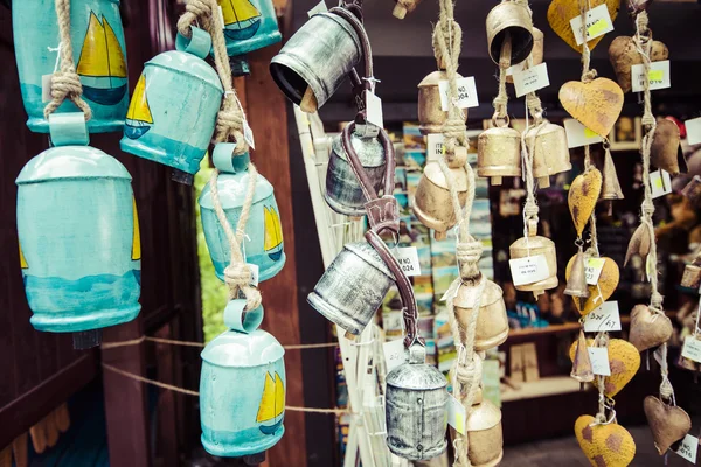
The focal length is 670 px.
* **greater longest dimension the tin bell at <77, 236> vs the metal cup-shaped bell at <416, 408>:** The tin bell.
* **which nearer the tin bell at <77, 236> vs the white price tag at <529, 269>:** The tin bell.
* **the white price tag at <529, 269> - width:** 1.6 inches.
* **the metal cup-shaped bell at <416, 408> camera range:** 23.8 inches.
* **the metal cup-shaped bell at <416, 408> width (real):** 2.1 inches.
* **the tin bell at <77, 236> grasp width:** 3.7 inches.
